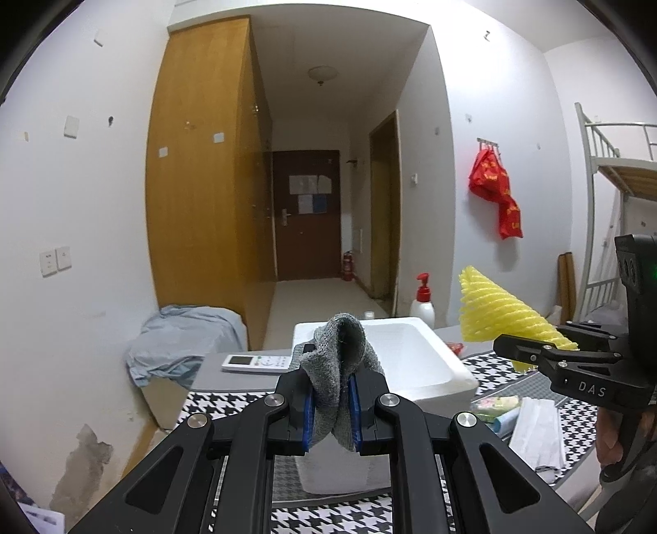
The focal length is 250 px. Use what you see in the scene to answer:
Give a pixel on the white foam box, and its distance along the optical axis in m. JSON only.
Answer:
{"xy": [414, 365], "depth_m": 0.315}

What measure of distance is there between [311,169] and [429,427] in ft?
13.138

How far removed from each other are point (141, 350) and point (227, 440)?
1.272 metres

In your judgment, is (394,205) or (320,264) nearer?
(394,205)

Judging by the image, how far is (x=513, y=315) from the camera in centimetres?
15.7

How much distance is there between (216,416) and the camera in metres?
0.359

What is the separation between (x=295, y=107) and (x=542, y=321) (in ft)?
12.253

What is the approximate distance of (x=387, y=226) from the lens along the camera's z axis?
2.867 m

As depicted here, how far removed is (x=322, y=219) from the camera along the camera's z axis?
385.1 cm

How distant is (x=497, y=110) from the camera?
1181 millimetres

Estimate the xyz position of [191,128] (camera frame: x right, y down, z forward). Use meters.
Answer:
(-0.800, -0.905, 1.084)

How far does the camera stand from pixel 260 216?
2406mm

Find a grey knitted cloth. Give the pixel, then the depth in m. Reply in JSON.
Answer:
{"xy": [338, 370], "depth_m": 0.091}

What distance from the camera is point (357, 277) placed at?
373.5cm

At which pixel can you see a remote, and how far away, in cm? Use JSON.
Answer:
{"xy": [256, 362], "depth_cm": 50.4}

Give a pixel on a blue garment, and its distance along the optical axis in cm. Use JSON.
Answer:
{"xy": [184, 341], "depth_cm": 105.4}

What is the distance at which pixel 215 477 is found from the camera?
0.184ft

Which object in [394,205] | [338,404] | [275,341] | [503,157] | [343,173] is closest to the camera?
[338,404]

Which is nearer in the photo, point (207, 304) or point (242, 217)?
point (207, 304)

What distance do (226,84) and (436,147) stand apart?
1.402m

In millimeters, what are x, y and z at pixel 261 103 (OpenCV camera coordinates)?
(-698, -1863, 2016)
